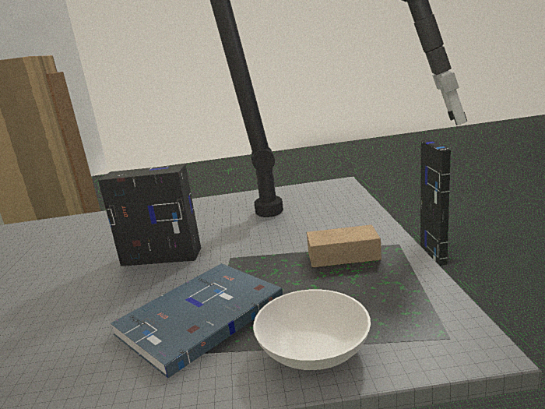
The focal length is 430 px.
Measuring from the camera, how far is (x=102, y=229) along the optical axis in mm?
1132

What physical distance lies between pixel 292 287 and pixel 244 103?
17.91 inches

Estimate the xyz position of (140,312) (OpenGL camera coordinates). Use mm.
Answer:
(-214, -174, -699)

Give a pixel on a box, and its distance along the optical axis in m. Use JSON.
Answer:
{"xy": [343, 245], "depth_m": 0.804}

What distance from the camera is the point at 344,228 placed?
85.9 centimetres

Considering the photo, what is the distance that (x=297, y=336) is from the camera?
626mm

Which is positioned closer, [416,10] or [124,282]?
[124,282]

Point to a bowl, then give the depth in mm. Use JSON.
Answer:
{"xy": [312, 329], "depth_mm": 639}

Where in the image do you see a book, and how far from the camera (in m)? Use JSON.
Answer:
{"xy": [194, 317], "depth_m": 0.669}

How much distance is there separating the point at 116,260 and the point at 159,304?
28.1cm

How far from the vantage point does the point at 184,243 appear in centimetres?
88.7

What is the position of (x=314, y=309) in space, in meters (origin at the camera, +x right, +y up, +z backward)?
(0.063, -0.159, -0.658)

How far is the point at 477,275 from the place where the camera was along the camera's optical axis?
2223 millimetres

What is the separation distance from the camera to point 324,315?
65.0 centimetres

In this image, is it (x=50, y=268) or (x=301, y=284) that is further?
(x=50, y=268)

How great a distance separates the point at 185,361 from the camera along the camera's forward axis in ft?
1.96

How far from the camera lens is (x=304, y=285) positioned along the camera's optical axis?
2.502 feet

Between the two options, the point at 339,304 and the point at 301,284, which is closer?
the point at 339,304

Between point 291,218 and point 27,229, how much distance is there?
74.5cm

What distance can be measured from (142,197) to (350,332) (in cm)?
48.2
